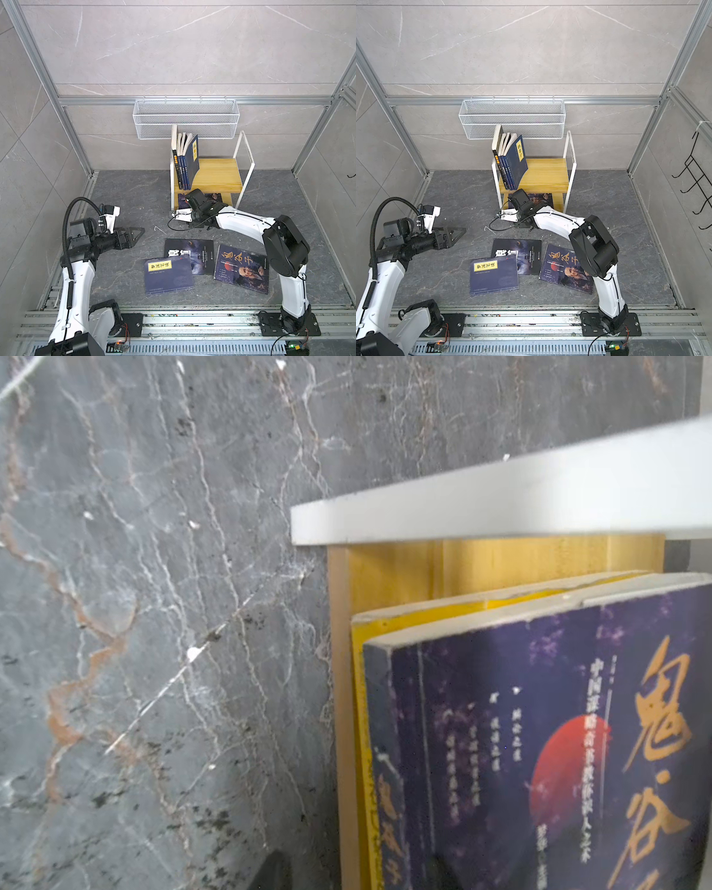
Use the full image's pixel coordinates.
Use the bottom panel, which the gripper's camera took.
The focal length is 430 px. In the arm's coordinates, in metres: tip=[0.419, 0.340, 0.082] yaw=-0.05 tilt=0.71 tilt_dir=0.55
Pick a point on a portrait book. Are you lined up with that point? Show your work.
Portrait book: at (601, 775)
Going straight down, the gripper lands at: (253, 767)
Error right in the image ≈ 0.077 m
Error up in the image ≈ 0.007 m
Image right, in the arm's axes = (cos(yaw), sin(yaw)) = (cos(-0.05), sin(-0.05)) = (0.999, -0.050)
Image up, in the arm's axes = (-sin(yaw), cos(yaw)) = (0.050, 0.999)
Move = error right × image right + error up × image up = 0.077 × (0.999, -0.050) + 0.007 × (0.050, 0.999) = (0.077, 0.003) m
Target = tip + move = (0.419, 0.340) + (0.077, 0.003) = (0.496, 0.343) m
Length of the move = √(0.077² + 0.003²) = 0.077 m
Lined up (within 0.02 m)? 0.077 ≥ 0.02, so no
